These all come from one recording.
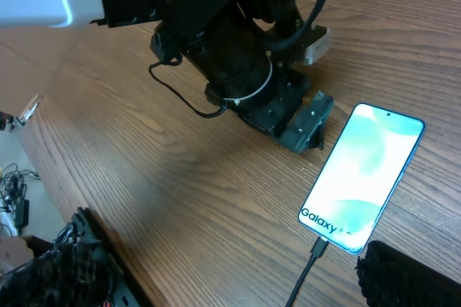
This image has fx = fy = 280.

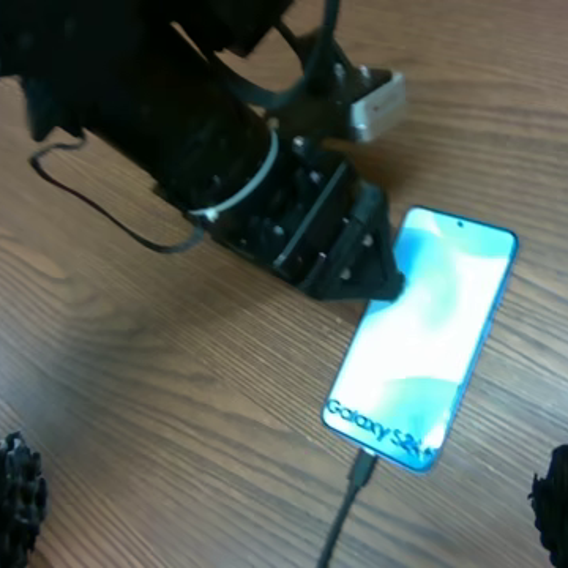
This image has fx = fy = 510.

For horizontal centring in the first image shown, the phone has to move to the left.
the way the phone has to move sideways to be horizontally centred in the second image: left.
